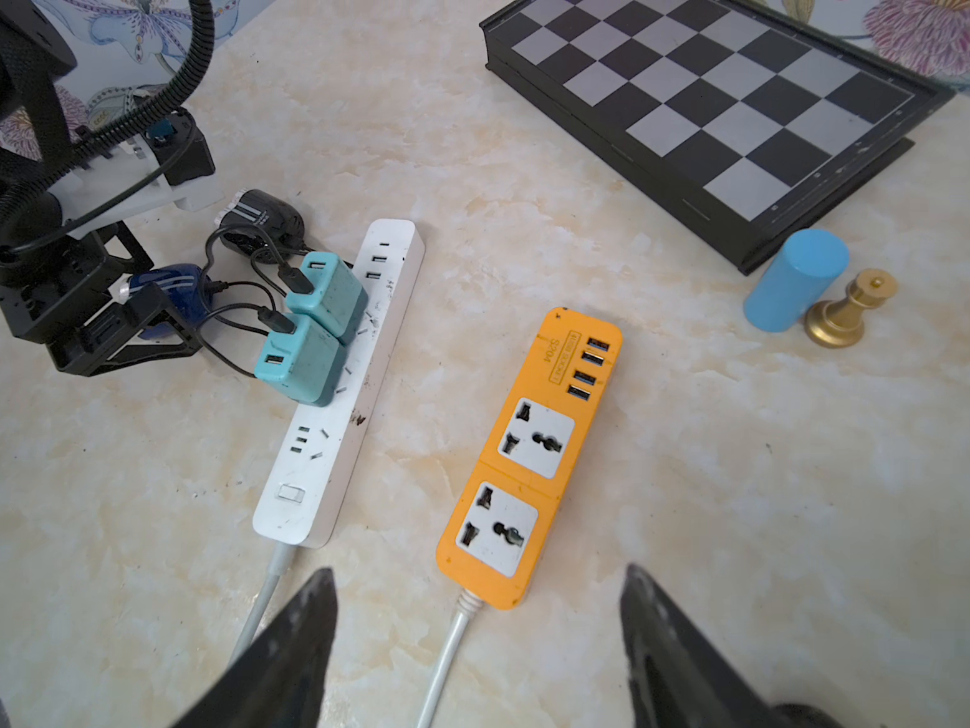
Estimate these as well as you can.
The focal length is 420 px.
Input: Compute the depth of the orange power strip seen at column 493, row 541 in camera coordinates.
Output: 21.6 centimetres
Input: Let me check the distance from the white power strip seen at column 298, row 508 to the orange power strip seen at column 493, row 541.
Output: 11.9 centimetres
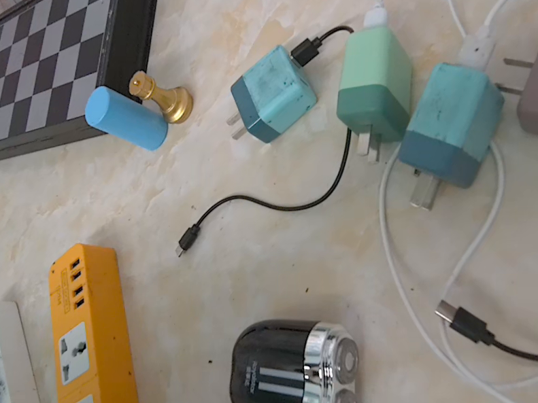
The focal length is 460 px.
Input: Compute the depth of the teal charger seen at column 456, row 115 in camera coordinates.
Output: 20.0 centimetres
Input: Let me check the distance from the teal charger seen at column 456, row 115 to the green adapter seen at column 375, row 70.
Output: 5.2 centimetres
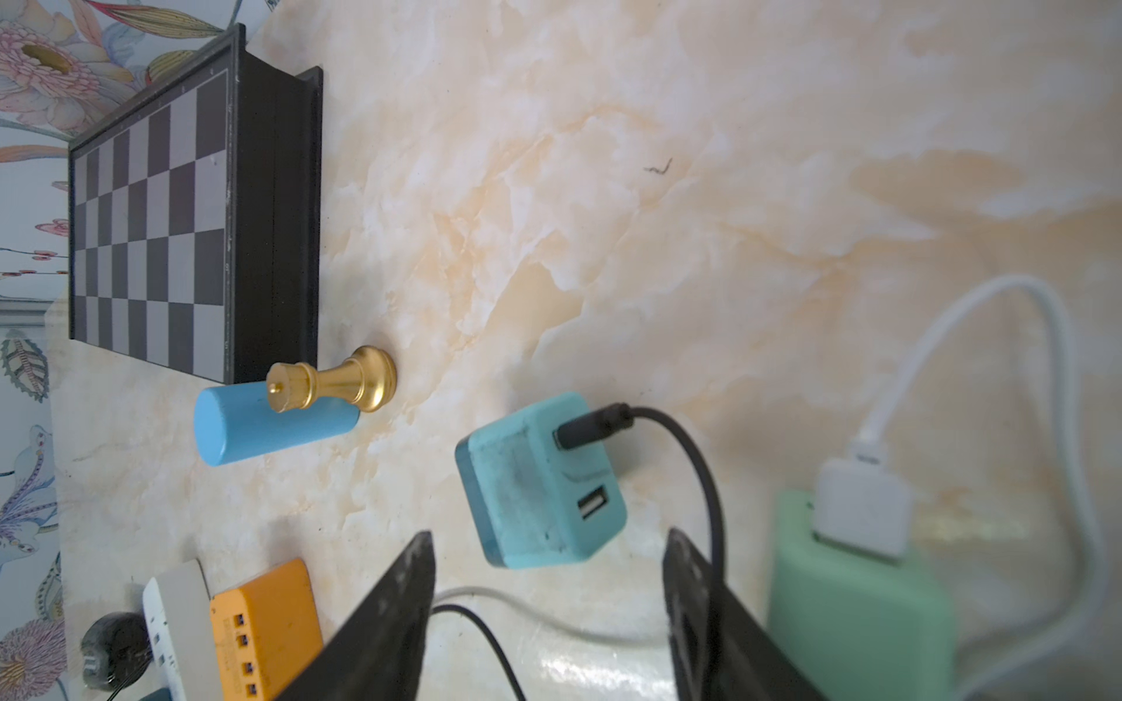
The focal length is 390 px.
Input: Compute the depth of the orange power strip seen at column 263, row 617 in camera coordinates.
Output: 20.1 centimetres
Input: Let me check the distance from the orange power strip seen at column 263, row 617 to the teal charger seen at column 543, row 492.
Output: 19.9 centimetres
